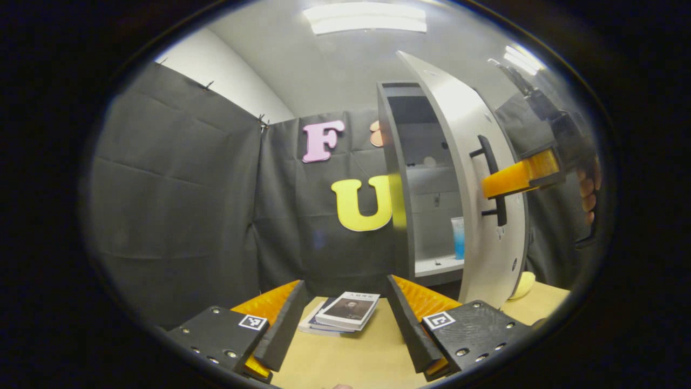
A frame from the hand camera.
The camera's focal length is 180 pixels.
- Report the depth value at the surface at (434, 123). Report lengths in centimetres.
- 71.6 centimetres
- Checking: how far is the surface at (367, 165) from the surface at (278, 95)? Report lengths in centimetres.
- 217.2 centimetres
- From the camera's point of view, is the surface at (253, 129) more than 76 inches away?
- No
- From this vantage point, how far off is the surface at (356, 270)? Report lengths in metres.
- 0.878 metres
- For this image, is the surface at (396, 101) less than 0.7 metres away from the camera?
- Yes
